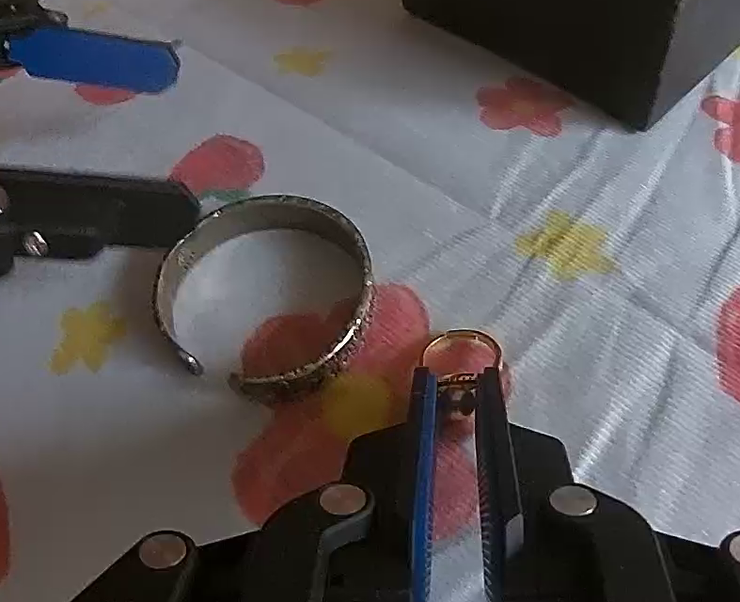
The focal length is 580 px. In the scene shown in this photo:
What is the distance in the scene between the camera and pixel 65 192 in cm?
11.0

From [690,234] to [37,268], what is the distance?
0.209m

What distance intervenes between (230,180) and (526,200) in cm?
9.5

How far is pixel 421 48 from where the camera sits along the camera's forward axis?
0.221 metres

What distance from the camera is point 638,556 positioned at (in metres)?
0.065

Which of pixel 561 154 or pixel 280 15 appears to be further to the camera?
pixel 280 15

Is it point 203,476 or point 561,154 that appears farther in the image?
point 561,154

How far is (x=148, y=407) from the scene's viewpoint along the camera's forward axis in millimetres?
140

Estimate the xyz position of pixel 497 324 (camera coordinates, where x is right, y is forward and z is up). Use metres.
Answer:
(0.032, 0.145, -0.006)

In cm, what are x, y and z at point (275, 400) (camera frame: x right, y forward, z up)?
(-2.3, 13.9, -2.4)

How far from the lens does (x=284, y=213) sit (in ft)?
0.544

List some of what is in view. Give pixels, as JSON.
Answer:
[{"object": "silver cuff bangle", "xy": [270, 301]}, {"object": "small gold ring", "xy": [461, 362]}]

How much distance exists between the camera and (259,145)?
19.3 centimetres

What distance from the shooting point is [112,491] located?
128 mm

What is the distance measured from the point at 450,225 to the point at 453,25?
10.8cm

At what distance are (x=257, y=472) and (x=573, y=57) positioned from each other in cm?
16.7

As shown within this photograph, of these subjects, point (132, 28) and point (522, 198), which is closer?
point (522, 198)

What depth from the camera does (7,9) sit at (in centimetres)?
14.5
